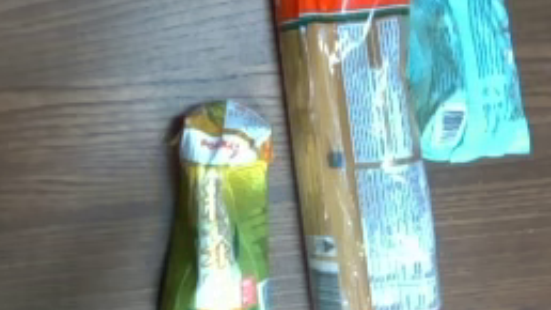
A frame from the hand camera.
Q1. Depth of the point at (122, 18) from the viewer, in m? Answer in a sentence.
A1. From where the picture was taken, the point at (122, 18) is about 0.389 metres away.

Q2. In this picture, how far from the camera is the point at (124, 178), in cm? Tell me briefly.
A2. The depth of the point at (124, 178) is 39.7 centimetres.

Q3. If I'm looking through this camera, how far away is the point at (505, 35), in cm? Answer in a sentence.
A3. The camera is separated from the point at (505, 35) by 40.9 centimetres.

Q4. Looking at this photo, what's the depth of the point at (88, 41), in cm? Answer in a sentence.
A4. The distance between the lens and the point at (88, 41) is 38.6 centimetres.

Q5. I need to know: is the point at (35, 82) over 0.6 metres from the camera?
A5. No.

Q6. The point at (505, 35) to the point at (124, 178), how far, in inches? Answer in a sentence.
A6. A straight line from the point at (505, 35) to the point at (124, 178) would be 9.3 inches long.

